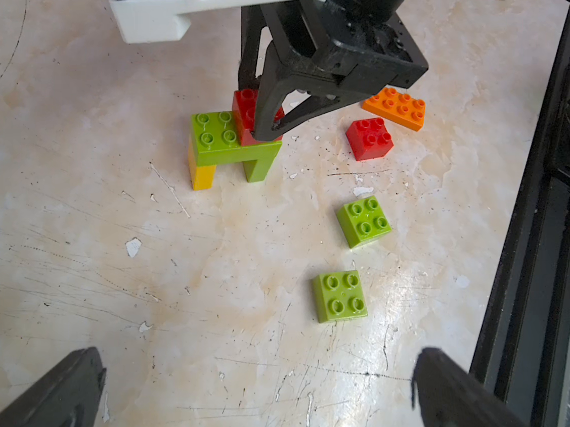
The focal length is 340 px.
<question>how far till the fingertips are even with the yellow leg
A. 18 centimeters
B. 9 centimeters
C. 25 centimeters
D. 12 centimeters</question>
<answer>A.</answer>
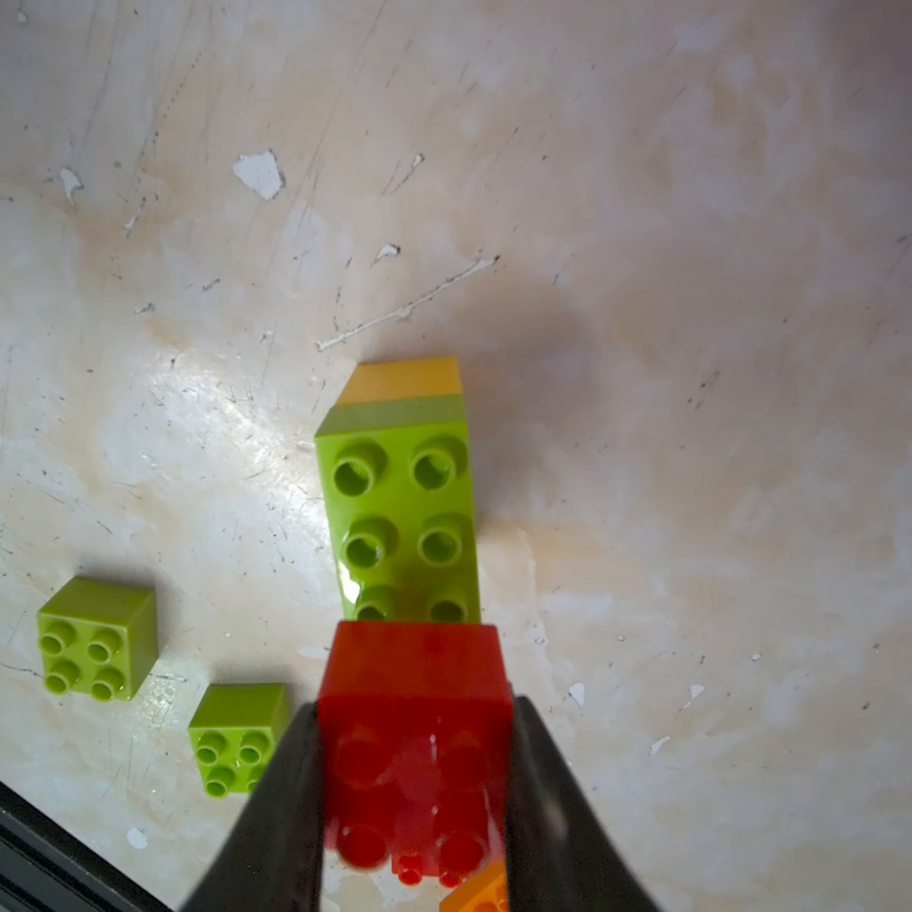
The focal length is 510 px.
<question>how far till the fingertips are even with the small green brick located at <99, 619>
A. 4 centimeters
B. 7 centimeters
C. 11 centimeters
D. 19 centimeters</question>
<answer>B.</answer>
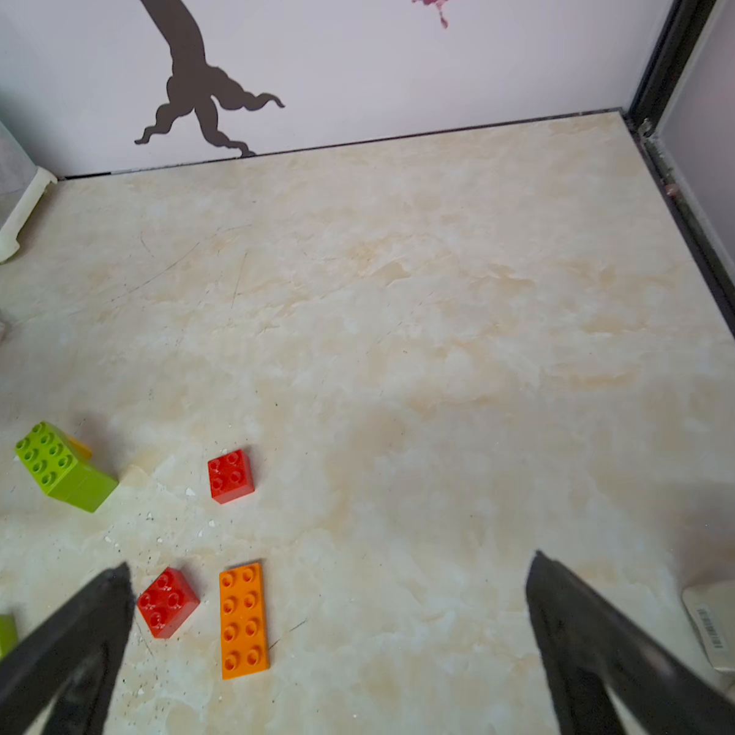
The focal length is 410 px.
<question>how far till the fingertips are even with the small red brick located at <168, 601>
A. 13 centimeters
B. 7 centimeters</question>
<answer>A.</answer>
